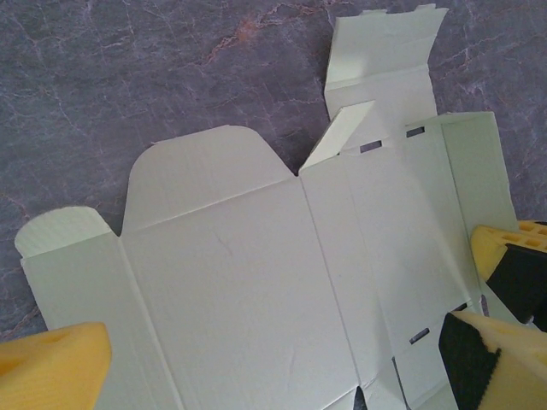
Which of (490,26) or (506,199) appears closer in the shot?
(506,199)

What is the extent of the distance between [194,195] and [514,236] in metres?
0.22

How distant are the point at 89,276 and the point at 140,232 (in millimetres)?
30

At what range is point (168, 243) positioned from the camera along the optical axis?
172 mm

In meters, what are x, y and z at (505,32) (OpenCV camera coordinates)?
(0.213, -0.156, 0.301)

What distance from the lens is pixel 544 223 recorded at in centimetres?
24.1

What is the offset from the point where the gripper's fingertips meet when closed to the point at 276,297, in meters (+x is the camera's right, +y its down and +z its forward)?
(0.003, 0.019, 0.104)

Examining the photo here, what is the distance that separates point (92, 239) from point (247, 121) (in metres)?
0.10

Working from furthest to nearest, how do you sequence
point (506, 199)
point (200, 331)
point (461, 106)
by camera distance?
1. point (461, 106)
2. point (506, 199)
3. point (200, 331)

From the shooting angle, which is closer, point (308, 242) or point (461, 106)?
point (308, 242)

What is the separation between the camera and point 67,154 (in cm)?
15.4

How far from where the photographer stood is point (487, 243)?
0.789ft

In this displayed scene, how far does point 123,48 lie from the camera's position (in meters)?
0.16

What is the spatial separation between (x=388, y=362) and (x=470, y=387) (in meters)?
0.17

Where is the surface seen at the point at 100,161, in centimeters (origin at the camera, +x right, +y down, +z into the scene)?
(-8.1, -2.1, 15.9)

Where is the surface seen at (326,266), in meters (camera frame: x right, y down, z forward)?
(0.036, 0.038, 0.213)

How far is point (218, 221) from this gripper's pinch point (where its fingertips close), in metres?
0.10

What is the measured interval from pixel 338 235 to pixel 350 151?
5.6cm

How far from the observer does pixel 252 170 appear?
19.3cm

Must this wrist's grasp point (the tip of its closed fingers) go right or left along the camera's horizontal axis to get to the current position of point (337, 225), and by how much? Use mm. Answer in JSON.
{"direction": "right", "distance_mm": 43}

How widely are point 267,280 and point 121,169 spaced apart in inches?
3.90

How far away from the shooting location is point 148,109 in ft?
0.56

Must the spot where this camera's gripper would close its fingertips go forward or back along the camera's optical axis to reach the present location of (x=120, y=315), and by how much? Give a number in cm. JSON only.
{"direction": "forward", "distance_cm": 6.8}

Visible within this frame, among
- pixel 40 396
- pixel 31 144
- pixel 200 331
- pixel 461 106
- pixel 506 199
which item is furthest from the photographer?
pixel 461 106

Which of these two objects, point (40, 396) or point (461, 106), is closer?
point (40, 396)

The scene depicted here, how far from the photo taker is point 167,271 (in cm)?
17.2

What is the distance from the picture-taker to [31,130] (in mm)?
148
